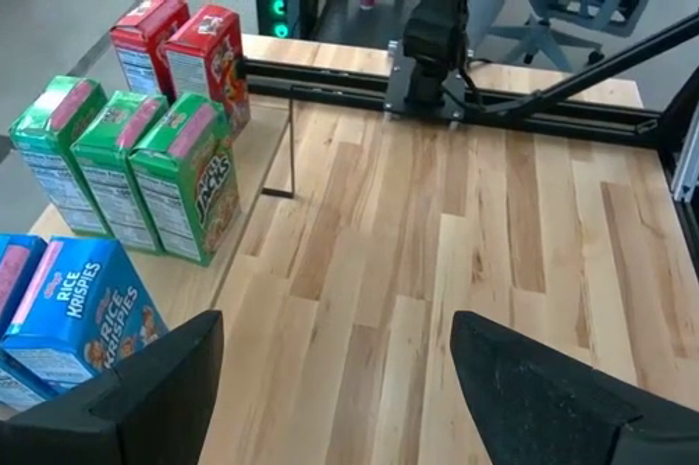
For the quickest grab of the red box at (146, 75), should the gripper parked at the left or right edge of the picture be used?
left
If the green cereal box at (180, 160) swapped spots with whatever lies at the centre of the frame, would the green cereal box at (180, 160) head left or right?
right
